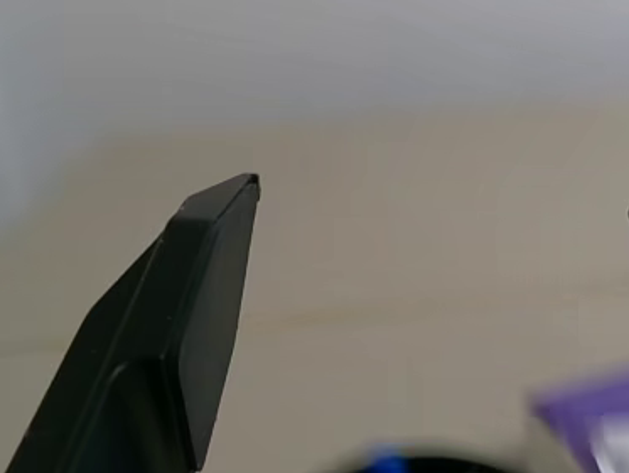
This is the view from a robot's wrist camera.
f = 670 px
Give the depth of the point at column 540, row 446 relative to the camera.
About 0.334 meters.
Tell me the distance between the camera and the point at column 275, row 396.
Roughly 0.406 meters.
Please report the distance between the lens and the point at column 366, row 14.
0.826 meters, roughly.
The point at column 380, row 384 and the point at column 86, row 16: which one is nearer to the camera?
The point at column 380, row 384 is closest.
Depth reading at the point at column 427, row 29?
0.828 meters or so.
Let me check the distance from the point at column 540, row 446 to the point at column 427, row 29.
I'd say 0.620 meters.
